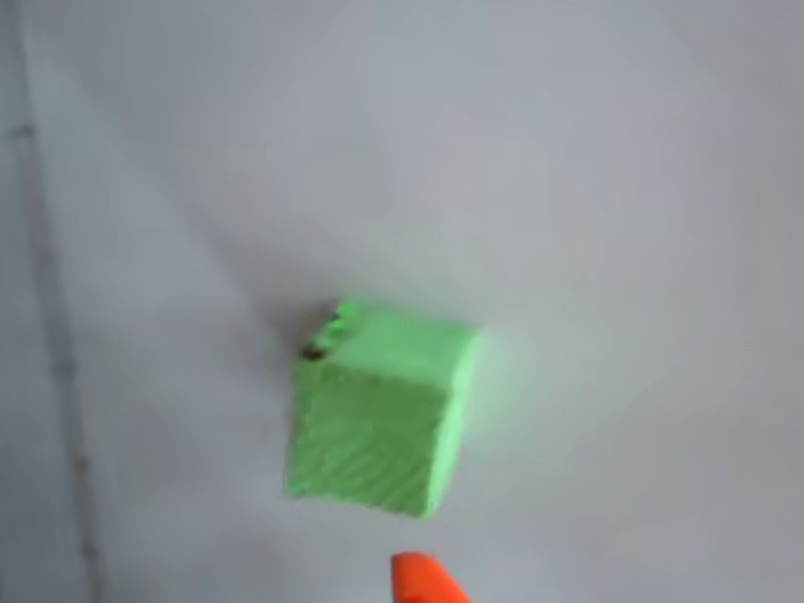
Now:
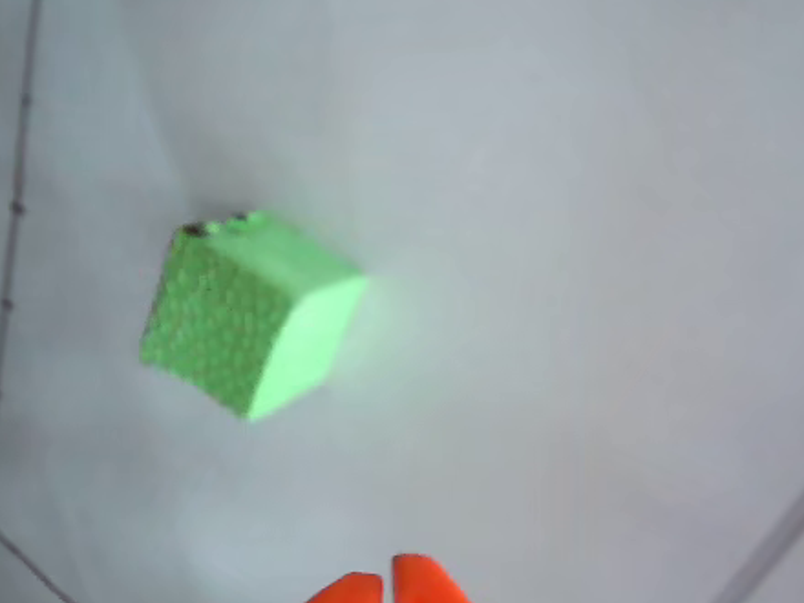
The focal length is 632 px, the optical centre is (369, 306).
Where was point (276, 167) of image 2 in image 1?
[350, 254]
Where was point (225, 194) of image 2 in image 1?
[303, 296]
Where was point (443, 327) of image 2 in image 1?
[577, 361]
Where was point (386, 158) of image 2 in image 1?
[473, 215]
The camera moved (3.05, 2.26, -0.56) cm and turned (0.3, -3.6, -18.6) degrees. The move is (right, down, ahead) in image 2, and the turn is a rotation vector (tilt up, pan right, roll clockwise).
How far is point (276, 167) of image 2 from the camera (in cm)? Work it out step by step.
Same point in image 1: (350, 254)
Lens distortion: small
Corrected for the turn = (350, 254) rotated by (-0.3, 3.6, 18.6) degrees = (406, 260)
Parallax in x = 406 - 276 = 130 px
Pixels from centre = 406 - 369 = 37 px
Depth = (focal length * move right - pixels from centre * move ahead) / parallax = (632 * 3.05 - 37 * (-0.56)) / 130 = (1927.6 - (-20.72)) / 130 = 1948.32 / 130 = 15.0 cm
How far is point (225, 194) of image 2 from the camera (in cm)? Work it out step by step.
Same point in image 1: (303, 296)
Lens distortion: small
Corrected for the turn = (303, 296) rotated by (-0.3, 3.6, 18.6) degrees = (348, 285)
Parallax in x = 348 - 225 = 123 px
Pixels from centre = 348 - 369 = -21 px
Depth = (focal length * move right - pixels from centre * move ahead) / parallax = (632 * 3.05 - (-21) * (-0.56)) / 123 = (1927.6 - 11.76) / 123 = 1915.84 / 123 = 15.6 cm
